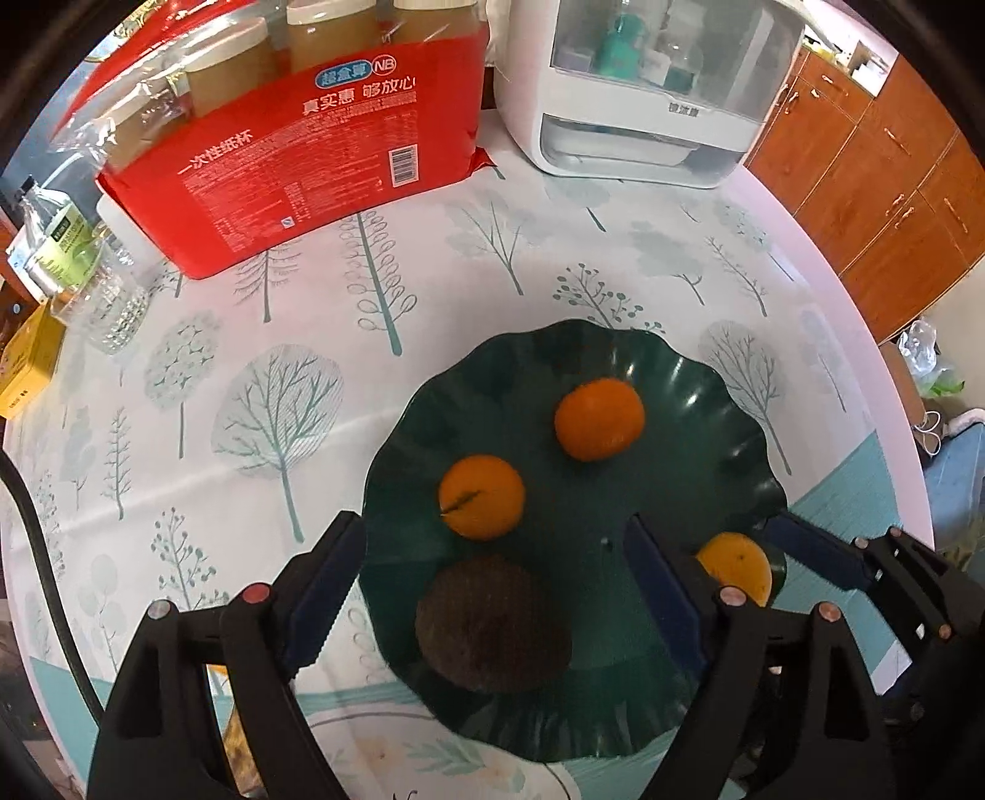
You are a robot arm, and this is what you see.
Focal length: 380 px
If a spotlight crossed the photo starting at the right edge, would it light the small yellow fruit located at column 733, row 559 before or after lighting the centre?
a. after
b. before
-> b. before
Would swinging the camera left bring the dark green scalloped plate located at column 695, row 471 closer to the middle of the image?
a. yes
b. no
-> b. no
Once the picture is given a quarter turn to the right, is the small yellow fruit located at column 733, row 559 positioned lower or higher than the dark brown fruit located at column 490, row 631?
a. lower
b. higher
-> a. lower
